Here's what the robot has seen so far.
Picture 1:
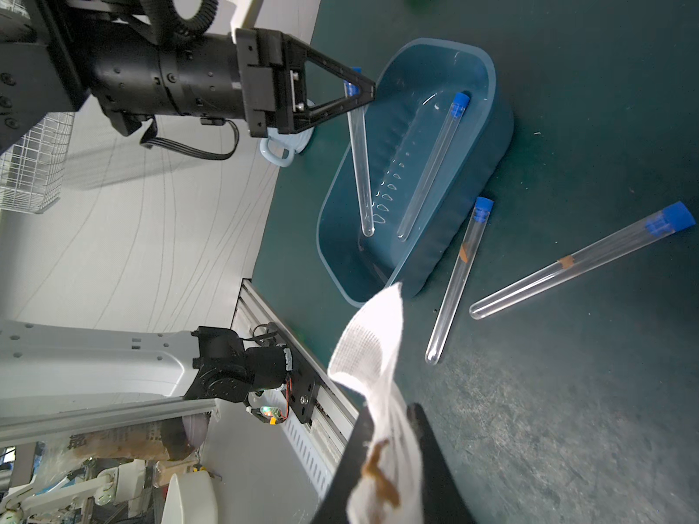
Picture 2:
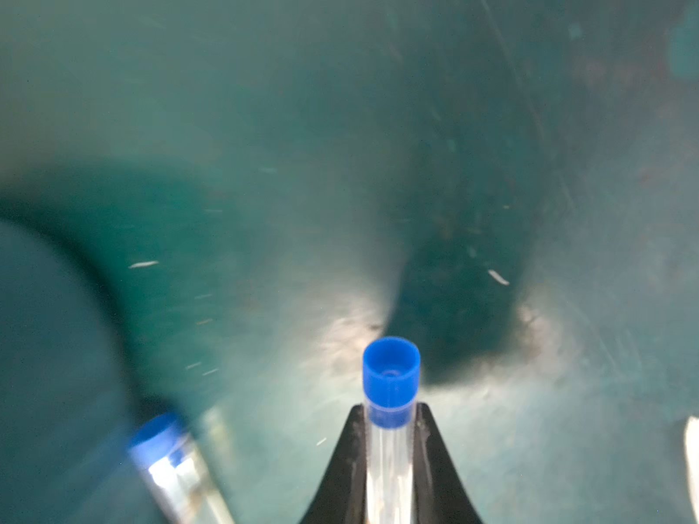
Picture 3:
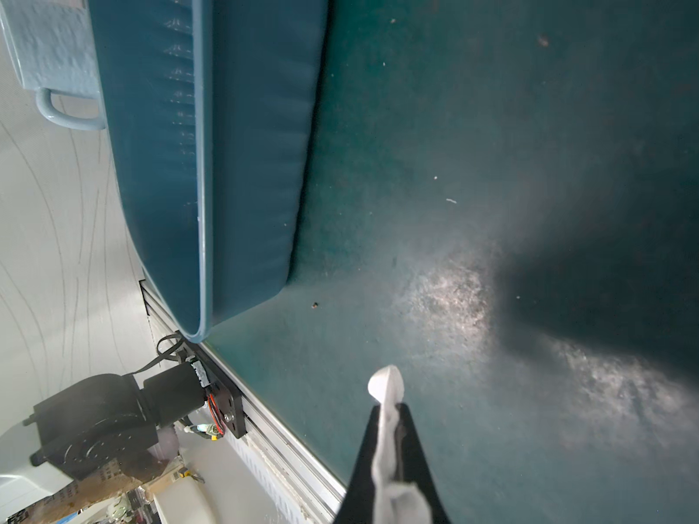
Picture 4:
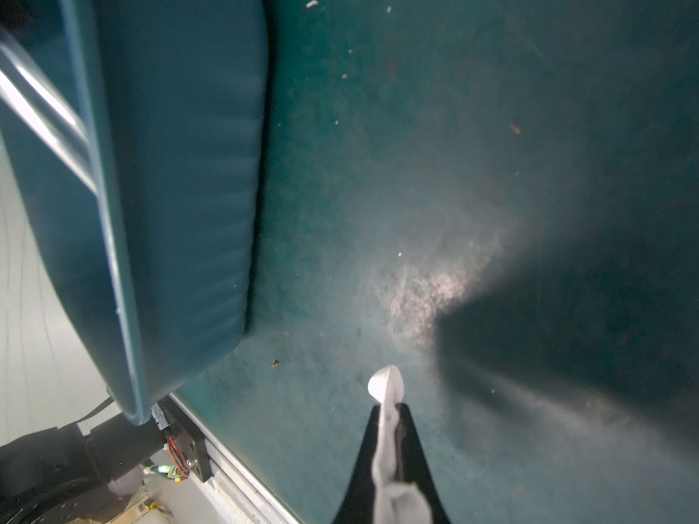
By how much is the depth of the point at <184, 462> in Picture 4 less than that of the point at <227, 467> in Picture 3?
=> 103 millimetres
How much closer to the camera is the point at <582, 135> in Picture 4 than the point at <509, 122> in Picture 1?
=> 165 millimetres
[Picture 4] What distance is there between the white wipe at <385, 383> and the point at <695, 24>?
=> about 113 millimetres
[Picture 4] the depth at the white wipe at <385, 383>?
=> about 96 millimetres
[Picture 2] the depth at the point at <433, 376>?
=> about 102 millimetres
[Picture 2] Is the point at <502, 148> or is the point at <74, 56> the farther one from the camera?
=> the point at <74, 56>
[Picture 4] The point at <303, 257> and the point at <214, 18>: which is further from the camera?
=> the point at <303, 257>
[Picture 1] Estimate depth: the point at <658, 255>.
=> about 166 millimetres
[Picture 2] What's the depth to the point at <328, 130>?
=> about 88 millimetres
